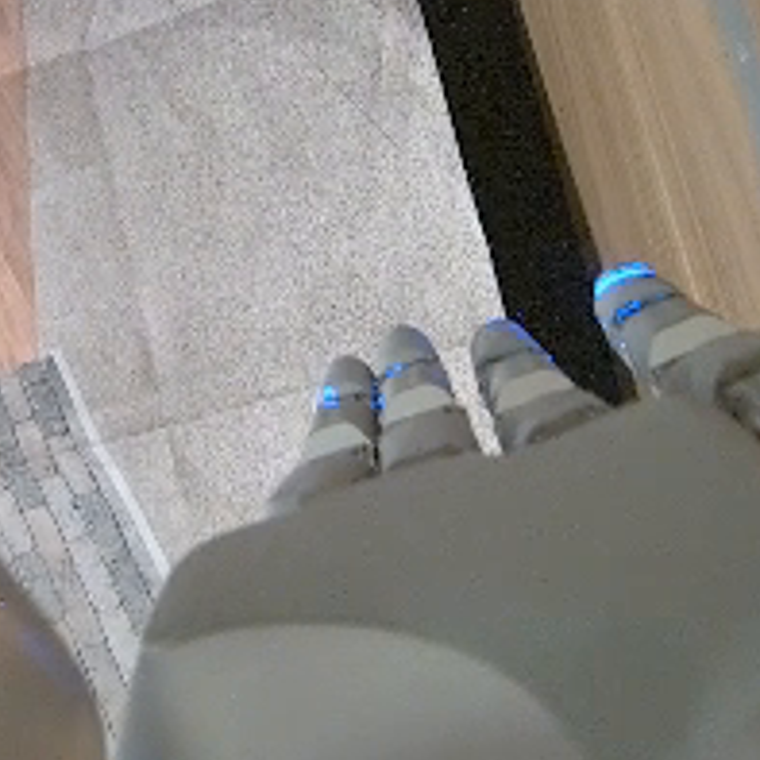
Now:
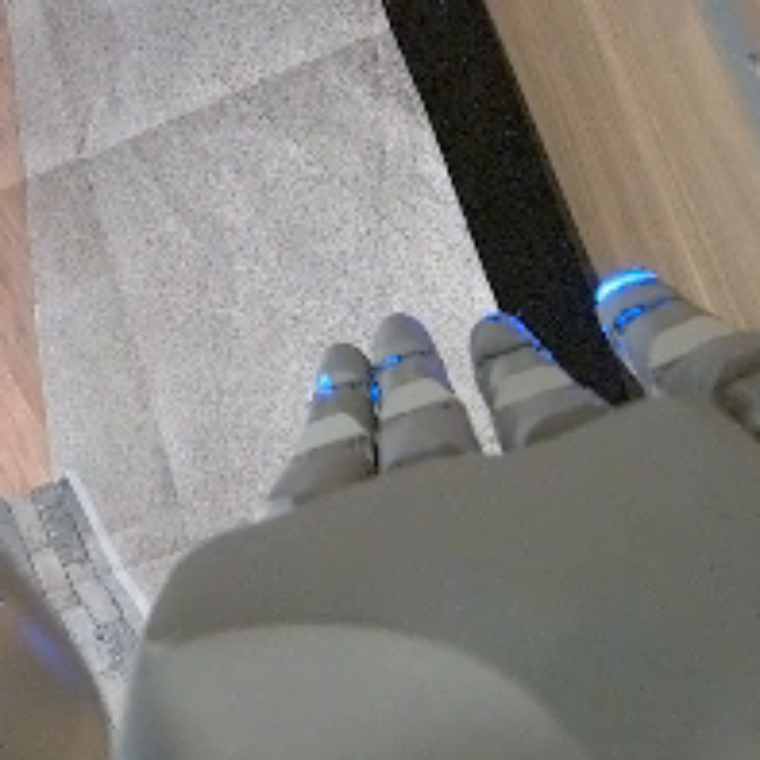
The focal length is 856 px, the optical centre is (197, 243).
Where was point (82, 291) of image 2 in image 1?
[77, 179]
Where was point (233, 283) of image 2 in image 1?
[223, 179]
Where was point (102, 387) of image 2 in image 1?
[91, 272]
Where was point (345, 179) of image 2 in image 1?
[338, 84]
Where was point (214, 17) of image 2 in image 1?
out of view
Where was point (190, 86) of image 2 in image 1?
out of view
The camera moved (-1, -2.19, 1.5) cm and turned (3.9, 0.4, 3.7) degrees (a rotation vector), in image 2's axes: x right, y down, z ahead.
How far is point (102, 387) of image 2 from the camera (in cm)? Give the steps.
Same point in image 1: (91, 272)
Lens distortion: small, but non-square pixels can throw off triangulation
Depth ≈ 48.9 cm
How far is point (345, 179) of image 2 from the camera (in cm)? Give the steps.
Same point in image 1: (338, 84)
Lens distortion: small, but non-square pixels can throw off triangulation
Depth ≈ 47.5 cm
